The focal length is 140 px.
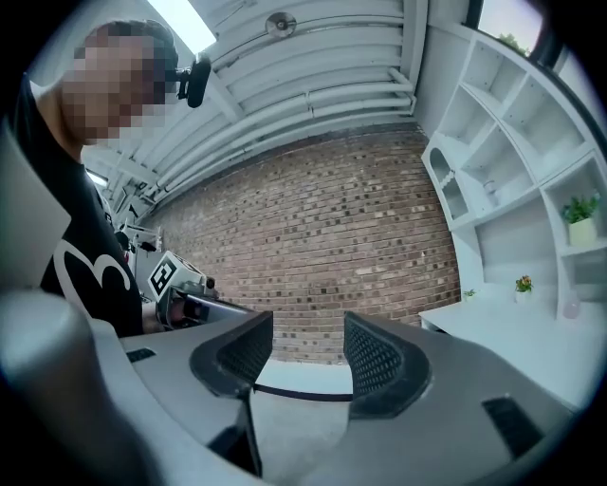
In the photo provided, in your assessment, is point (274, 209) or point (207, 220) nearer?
point (274, 209)

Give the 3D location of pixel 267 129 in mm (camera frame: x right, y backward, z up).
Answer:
(-367, -1220, 1150)

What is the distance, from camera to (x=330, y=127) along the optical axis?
1297 mm

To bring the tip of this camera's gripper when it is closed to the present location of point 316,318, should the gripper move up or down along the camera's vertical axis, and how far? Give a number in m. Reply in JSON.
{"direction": "down", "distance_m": 0.538}

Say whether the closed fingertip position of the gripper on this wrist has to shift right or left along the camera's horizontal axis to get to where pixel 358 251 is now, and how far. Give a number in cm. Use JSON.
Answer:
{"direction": "right", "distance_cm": 42.5}

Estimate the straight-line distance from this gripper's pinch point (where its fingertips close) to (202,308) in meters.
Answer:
0.141

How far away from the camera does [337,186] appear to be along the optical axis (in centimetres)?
119.4

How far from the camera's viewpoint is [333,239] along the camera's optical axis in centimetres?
112.0

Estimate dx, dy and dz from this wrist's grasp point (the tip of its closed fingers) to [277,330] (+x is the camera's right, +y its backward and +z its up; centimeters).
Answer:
(-21.8, -98.9, -69.5)

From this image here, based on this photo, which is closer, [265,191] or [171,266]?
[171,266]

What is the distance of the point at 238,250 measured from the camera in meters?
1.343

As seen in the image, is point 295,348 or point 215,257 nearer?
point 295,348

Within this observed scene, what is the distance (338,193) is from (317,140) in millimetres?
720

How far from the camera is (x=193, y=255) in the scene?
152.8cm

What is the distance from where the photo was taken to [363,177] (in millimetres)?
1144

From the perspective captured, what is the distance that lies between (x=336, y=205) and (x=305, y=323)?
98.9 centimetres

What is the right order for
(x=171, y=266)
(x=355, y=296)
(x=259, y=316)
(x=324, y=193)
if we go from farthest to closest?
1. (x=324, y=193)
2. (x=355, y=296)
3. (x=171, y=266)
4. (x=259, y=316)

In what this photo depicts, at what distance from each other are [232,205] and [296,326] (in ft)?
4.513

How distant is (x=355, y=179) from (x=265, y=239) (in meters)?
0.966

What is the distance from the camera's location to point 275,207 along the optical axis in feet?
4.325

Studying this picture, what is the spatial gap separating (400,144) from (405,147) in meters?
0.055

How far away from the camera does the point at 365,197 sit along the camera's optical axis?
1.109 meters

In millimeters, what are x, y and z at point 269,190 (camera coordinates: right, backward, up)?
(-344, -1379, 525)

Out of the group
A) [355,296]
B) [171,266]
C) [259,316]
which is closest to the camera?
[259,316]

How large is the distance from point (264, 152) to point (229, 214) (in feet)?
2.789

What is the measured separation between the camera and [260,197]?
1.392 m

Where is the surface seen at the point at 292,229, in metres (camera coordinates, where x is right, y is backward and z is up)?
(-0.099, -1.229, 0.114)
